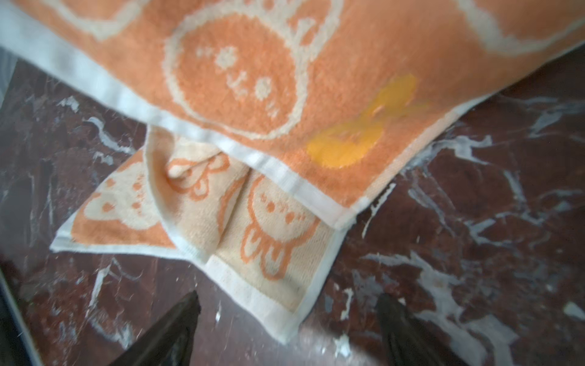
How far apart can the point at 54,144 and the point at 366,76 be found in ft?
1.220

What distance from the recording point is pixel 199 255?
12.6 centimetres

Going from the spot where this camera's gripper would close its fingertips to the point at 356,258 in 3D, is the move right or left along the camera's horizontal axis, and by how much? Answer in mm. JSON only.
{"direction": "right", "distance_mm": 40}

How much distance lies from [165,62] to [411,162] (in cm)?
11.6

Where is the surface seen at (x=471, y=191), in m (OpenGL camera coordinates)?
(0.088, -0.003, -0.098)

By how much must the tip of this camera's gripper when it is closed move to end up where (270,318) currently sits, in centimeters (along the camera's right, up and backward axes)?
(-0.8, -2.7, -3.3)

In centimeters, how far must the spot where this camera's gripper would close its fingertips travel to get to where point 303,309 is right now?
3.4

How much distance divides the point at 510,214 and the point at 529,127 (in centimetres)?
3.8

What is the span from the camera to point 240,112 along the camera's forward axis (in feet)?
0.270

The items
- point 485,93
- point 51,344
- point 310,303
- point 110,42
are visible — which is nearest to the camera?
point 110,42

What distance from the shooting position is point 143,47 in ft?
0.213

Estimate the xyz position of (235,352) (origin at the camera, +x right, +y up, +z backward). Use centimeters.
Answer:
(-3.2, -10.2, -13.4)

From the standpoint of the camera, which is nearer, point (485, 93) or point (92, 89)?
point (92, 89)

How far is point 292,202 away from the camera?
0.425 ft

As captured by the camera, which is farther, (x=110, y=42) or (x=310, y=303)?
(x=310, y=303)

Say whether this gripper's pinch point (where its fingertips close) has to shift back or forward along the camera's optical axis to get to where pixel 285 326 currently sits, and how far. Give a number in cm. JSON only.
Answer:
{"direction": "forward", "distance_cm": 2.9}

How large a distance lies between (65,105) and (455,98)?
1.301 feet

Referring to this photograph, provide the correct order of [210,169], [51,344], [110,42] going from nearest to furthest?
[110,42] → [210,169] → [51,344]

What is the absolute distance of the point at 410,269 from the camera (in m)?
0.103

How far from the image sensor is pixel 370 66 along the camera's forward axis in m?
0.074

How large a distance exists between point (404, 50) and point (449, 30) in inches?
0.55

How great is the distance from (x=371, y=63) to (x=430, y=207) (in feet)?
0.238

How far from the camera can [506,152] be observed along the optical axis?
0.310 ft

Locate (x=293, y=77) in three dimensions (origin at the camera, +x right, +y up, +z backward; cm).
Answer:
(0.3, 3.7, -7.7)

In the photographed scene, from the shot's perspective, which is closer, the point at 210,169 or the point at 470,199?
the point at 470,199

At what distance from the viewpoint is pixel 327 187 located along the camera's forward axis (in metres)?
0.116

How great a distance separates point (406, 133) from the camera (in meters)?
0.103
